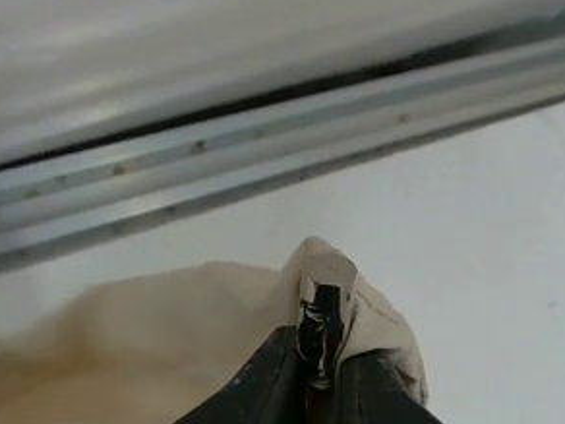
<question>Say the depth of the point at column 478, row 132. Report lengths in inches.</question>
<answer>About 18.4 in</answer>
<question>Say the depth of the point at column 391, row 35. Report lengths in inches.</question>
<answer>About 18.6 in</answer>
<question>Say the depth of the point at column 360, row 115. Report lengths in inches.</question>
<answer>About 18.6 in</answer>
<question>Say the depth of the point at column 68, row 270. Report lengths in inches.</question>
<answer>About 15.5 in</answer>
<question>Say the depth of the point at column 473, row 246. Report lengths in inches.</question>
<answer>About 17.8 in</answer>
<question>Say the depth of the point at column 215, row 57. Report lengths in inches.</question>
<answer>About 16.4 in</answer>
